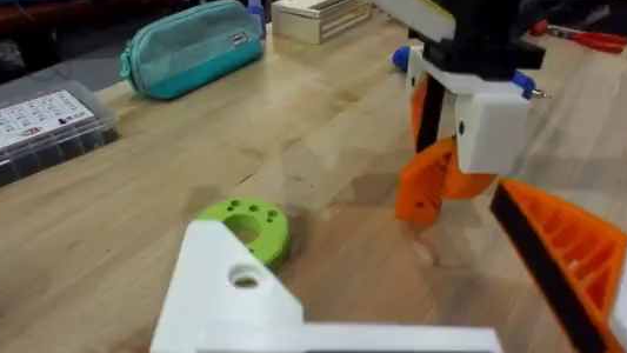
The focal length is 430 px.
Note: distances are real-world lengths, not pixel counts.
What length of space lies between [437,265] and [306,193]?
14.8 cm

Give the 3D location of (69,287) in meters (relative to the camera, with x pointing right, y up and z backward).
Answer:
(-0.202, -0.092, -0.348)

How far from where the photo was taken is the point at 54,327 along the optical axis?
32.0 centimetres

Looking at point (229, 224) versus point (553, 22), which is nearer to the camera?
point (229, 224)

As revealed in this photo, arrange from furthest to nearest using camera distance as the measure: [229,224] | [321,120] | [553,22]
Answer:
[553,22], [321,120], [229,224]

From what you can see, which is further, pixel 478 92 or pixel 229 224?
pixel 229 224

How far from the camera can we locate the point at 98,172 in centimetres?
47.0

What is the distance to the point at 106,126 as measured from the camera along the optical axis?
1.653 ft

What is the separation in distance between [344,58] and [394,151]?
0.28 meters

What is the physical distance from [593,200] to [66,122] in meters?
0.58

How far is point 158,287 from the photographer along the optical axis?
0.35 metres

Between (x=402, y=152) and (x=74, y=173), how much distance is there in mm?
376

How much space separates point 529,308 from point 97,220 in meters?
0.39

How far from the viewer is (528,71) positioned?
697 millimetres

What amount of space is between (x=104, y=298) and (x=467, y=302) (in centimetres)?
29.3

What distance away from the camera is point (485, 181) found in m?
0.32

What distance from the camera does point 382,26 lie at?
857 mm

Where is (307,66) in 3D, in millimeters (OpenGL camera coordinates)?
(-10, 181, -704)

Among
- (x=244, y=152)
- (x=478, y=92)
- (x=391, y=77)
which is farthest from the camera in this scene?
(x=391, y=77)

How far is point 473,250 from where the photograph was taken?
394 millimetres

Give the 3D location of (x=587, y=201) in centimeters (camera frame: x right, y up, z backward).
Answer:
(28.1, -2.6, -45.0)

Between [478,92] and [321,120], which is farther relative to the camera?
[321,120]

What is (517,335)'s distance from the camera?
1.075 feet
